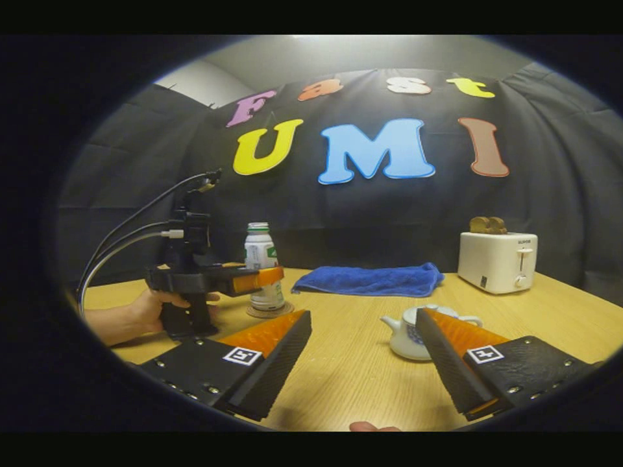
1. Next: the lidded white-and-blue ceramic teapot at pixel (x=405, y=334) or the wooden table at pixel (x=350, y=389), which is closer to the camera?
The wooden table, it seems.
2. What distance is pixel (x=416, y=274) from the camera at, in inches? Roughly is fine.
I'd estimate 17 in.
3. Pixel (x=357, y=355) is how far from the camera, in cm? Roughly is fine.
20 cm, roughly.
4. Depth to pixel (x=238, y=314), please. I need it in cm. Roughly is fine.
Around 35 cm.
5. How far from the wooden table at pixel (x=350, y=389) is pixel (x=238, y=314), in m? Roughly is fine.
Estimated: 0.27 m.
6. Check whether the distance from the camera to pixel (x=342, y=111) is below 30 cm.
no
